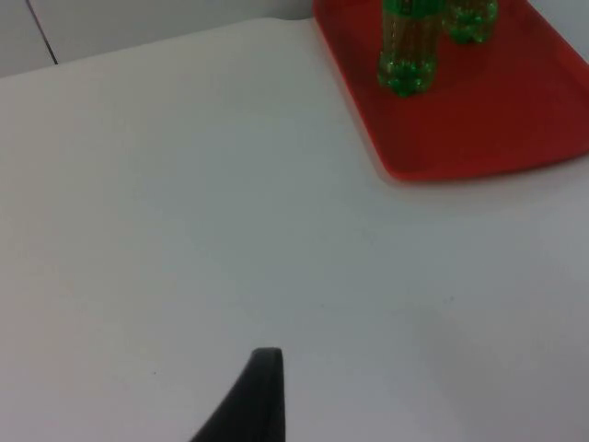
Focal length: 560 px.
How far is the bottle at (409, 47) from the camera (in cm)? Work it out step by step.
Physical size: about 5.5 cm
Opposite edges: (383, 45), (436, 49)
Apparent size = sqrt((436 - 383)^2 + (49 - 45)^2) = 53 px
Depth = focal length * physical size / apparent size = 560 * 5.5 / 53 = 58.1 cm
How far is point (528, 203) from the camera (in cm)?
51.5
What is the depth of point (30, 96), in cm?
66.9
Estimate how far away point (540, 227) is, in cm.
49.7
